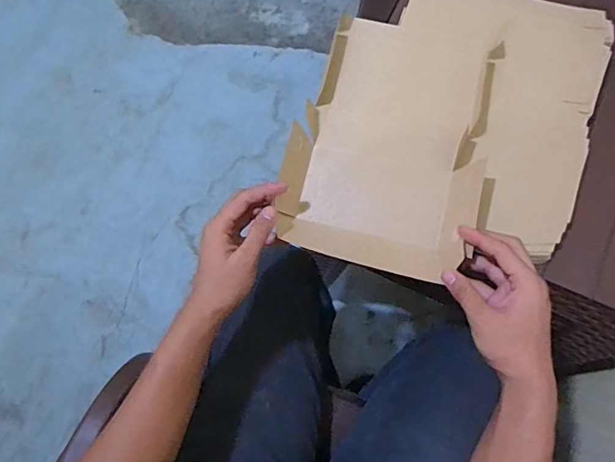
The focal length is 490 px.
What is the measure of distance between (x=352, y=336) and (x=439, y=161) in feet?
2.197

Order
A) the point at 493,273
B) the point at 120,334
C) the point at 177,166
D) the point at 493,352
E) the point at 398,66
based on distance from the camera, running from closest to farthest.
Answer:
1. the point at 493,352
2. the point at 493,273
3. the point at 398,66
4. the point at 120,334
5. the point at 177,166

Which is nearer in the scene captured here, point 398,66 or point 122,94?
point 398,66

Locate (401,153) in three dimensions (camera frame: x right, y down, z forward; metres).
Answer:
(0.107, -0.088, 0.556)

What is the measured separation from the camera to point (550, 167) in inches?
22.03

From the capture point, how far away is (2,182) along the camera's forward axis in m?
1.206

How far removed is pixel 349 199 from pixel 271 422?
0.939 ft

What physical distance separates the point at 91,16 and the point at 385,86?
44.14 inches

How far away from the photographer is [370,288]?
1.140 m

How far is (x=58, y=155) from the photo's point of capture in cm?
121.9

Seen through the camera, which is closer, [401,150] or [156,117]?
[401,150]

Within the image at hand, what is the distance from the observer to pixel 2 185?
120.5cm

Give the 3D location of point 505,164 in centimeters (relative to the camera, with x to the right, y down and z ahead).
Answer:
(22.9, -7.7, 56.9)

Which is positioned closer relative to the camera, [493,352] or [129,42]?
[493,352]

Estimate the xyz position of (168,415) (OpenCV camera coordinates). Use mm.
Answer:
(-134, 178, 460)

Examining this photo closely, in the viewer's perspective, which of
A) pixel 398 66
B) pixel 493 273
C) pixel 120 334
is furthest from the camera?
pixel 120 334

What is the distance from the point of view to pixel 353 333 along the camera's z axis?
1.135 m

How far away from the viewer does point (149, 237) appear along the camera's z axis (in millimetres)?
1169

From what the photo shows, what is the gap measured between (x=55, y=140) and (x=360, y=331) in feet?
2.977

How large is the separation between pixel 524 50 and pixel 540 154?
14.2 cm

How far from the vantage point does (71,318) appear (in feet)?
3.689

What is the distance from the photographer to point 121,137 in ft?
4.090

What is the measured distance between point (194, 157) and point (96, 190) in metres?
0.259
